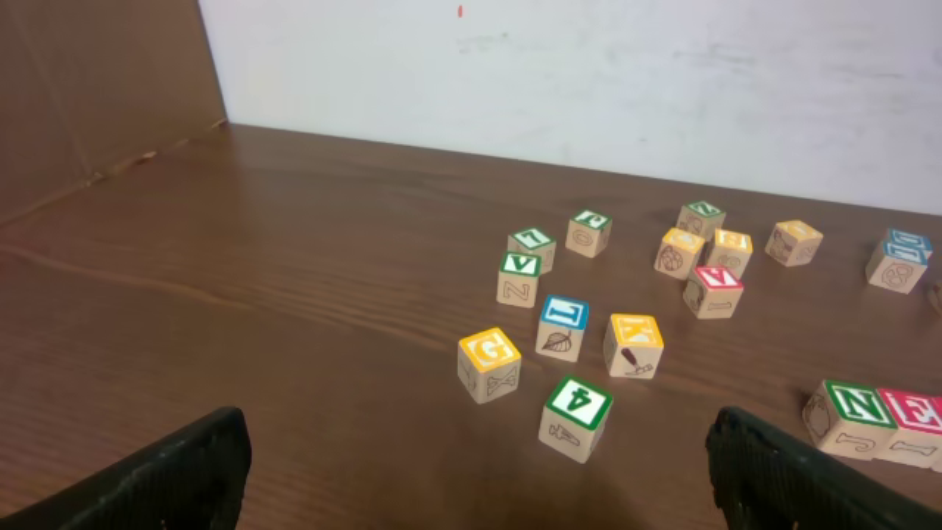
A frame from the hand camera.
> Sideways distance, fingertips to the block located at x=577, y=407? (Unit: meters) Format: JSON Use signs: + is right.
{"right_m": 0.057}
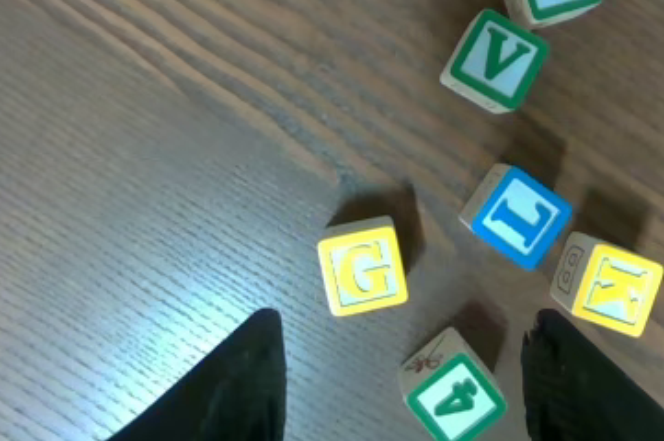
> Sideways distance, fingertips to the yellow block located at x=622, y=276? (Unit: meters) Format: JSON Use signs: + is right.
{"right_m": 0.087}
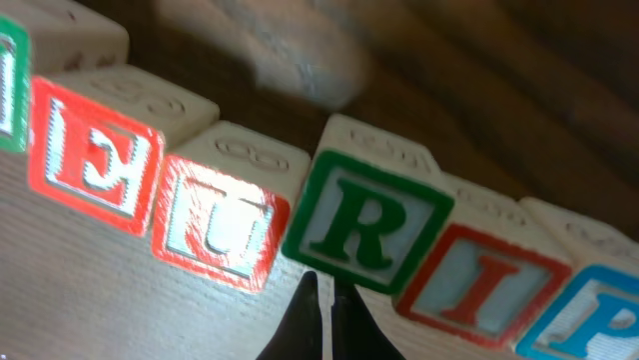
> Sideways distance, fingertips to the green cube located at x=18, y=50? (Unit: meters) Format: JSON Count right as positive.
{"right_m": -0.059}
